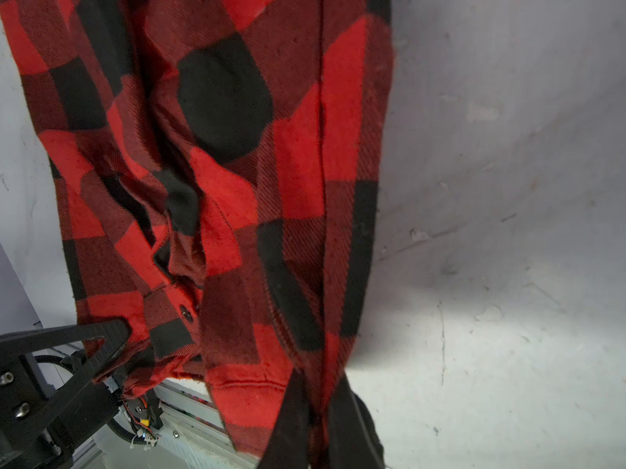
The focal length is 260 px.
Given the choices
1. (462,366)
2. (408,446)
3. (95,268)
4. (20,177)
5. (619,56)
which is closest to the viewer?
(619,56)

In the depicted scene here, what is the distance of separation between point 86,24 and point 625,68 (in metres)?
0.198

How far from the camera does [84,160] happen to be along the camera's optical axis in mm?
162

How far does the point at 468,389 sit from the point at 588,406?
0.134ft

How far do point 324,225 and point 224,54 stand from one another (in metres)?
0.070

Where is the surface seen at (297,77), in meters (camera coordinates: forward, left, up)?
(0.086, 0.005, 0.049)

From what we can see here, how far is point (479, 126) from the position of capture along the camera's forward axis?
0.088 m

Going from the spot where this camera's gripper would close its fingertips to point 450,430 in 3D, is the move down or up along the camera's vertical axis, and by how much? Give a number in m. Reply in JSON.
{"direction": "down", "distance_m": 0.045}

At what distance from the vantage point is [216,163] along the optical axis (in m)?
0.107

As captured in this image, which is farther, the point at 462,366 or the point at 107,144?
the point at 107,144

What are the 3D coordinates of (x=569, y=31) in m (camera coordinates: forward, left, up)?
(0.071, -0.072, 0.053)

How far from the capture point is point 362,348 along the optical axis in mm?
146

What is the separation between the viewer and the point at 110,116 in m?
0.131

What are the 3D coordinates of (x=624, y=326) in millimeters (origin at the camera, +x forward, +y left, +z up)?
(88, -105, -29)

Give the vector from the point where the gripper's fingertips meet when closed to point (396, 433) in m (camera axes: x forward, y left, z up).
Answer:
(0.059, -0.048, -0.059)

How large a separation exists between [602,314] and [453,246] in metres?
0.050

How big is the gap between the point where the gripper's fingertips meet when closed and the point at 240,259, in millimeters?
60

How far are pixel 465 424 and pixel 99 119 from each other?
0.849 ft

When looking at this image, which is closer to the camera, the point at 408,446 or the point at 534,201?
the point at 534,201

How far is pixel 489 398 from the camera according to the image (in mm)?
120

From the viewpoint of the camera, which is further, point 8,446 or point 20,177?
point 20,177

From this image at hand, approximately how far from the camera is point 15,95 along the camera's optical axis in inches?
9.83

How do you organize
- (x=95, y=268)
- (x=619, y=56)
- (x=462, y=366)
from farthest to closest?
(x=95, y=268) > (x=462, y=366) > (x=619, y=56)

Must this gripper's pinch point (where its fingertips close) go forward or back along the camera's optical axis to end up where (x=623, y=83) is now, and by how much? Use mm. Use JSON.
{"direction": "back", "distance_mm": 26}

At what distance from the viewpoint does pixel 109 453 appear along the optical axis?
0.531 metres

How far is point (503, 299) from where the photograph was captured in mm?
103

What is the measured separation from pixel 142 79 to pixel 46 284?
0.460m
